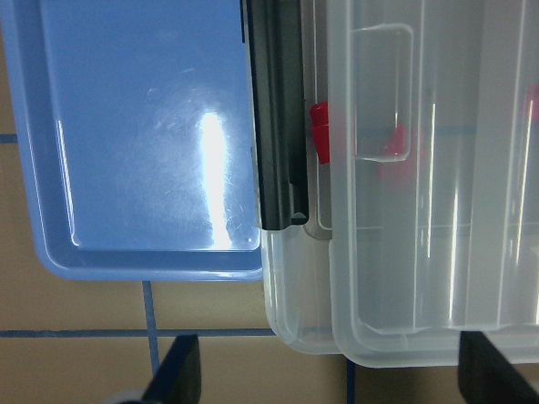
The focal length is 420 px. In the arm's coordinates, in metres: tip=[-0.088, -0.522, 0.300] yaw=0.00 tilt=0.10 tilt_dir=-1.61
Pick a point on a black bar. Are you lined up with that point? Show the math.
Black bar: pixel (278, 106)
Spot straight below the gripper: (307, 183)
Gap right in the picture ~ -0.022 m
Gap up in the picture ~ 0.085 m
Picture right, in the arm's axes = (cos(yaw), sin(yaw)) = (cos(0.00), sin(0.00)) = (1.000, 0.000)
Picture up, in the arm's axes = (-sin(yaw), cos(yaw)) = (0.000, 1.000)
Move = gap right * picture right + gap up * picture up = -0.022 * (1.000, 0.000) + 0.085 * (0.000, 1.000) = (-0.022, 0.085) m
Target = tip + move = (-0.088, -0.522) + (-0.022, 0.085) = (-0.110, -0.437) m
Length of the move = sqrt((-0.022)**2 + 0.085**2) = 0.088 m
Lined up (within 0.02 m)? 0.088 >= 0.02, so no
